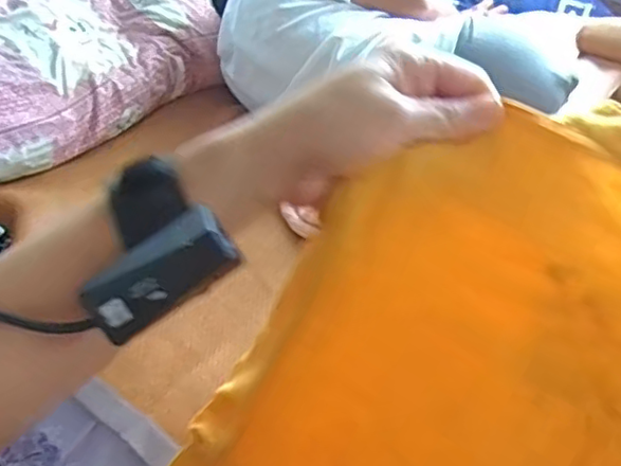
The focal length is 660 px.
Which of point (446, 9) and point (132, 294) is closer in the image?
point (132, 294)

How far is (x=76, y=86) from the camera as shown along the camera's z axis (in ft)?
3.739

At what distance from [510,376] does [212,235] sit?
0.554 ft

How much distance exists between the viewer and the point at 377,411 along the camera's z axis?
34.6 cm

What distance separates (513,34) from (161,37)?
0.672 m

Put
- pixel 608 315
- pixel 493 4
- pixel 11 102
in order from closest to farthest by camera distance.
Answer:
1. pixel 608 315
2. pixel 11 102
3. pixel 493 4

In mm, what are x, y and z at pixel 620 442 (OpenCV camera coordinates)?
(144, 97, 314)

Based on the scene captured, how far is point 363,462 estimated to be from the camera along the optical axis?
0.350 m

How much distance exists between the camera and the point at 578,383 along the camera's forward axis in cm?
32.3

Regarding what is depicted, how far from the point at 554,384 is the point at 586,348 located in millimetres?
23

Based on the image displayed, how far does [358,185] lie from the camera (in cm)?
32.5

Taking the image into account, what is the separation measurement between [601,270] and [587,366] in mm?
47

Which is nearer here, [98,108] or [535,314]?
[535,314]

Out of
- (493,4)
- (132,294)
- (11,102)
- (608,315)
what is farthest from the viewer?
(493,4)

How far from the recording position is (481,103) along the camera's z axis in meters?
0.328

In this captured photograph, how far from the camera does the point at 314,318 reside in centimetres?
34.5

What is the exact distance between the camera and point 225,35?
1251 millimetres

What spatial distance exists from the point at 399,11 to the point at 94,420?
802 mm

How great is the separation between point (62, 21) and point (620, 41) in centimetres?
104.7

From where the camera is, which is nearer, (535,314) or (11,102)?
(535,314)

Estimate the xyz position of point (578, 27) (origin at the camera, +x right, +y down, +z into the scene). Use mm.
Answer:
(498, -385, 1249)

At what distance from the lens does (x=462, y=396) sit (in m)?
0.339

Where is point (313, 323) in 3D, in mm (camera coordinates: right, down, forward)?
(1, 47, 346)
